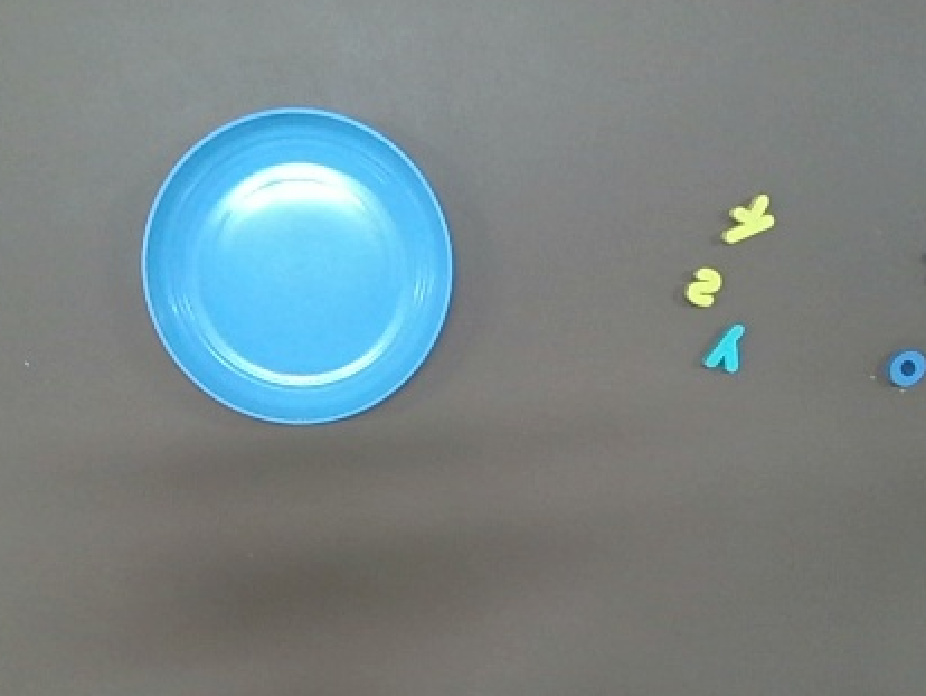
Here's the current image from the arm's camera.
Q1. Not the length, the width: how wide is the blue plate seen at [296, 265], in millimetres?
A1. Approx. 199mm

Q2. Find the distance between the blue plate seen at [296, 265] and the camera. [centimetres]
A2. Approx. 57cm

